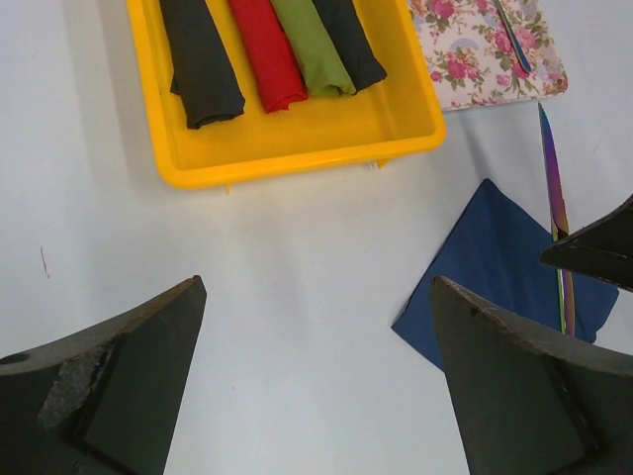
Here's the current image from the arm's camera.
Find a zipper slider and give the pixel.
not in the image
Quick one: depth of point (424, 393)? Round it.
~36 cm
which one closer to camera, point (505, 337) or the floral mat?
point (505, 337)
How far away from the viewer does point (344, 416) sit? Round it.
~34 cm
